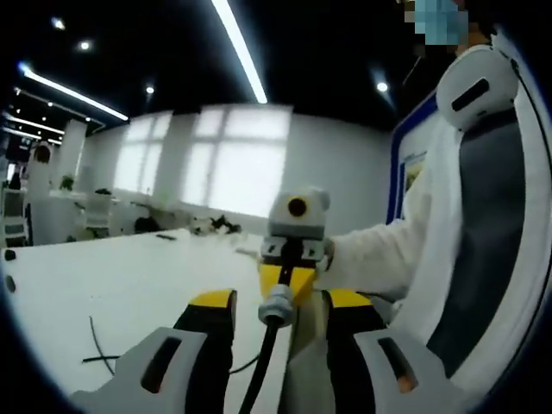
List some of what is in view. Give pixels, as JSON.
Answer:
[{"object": "gland", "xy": [276, 310]}, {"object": "cable", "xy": [260, 370]}]

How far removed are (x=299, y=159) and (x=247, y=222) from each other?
1160mm

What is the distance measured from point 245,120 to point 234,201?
1.270m

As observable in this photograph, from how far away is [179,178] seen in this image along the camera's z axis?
2.661 metres

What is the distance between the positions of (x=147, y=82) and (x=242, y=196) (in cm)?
285.7

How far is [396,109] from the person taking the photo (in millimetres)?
2014

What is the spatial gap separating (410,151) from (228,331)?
240.1cm

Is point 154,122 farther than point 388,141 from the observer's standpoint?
Yes

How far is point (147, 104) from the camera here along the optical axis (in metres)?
2.713

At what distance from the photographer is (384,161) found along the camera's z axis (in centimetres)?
233.7

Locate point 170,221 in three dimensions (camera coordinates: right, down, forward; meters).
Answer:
(-1.525, 0.172, 2.253)

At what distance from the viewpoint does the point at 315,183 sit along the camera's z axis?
97.21 inches

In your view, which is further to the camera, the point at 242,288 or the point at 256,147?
the point at 256,147

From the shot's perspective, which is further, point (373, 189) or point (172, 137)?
point (172, 137)

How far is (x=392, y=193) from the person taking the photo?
85.75 inches

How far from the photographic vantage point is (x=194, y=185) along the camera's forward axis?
2.639 meters

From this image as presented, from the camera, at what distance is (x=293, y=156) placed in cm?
249.4

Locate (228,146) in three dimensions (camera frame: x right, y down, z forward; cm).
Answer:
(-76.5, -95.4, 259.0)
